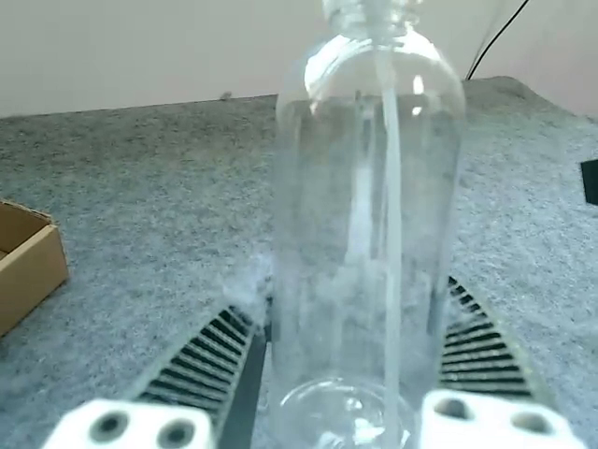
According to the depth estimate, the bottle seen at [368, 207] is 8 cm from the camera.
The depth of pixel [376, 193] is 8 cm.
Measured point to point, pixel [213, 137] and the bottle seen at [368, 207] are 35 cm apart.
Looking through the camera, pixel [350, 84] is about 8 cm away.
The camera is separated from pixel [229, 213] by 32 cm.
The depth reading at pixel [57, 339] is 22 cm.
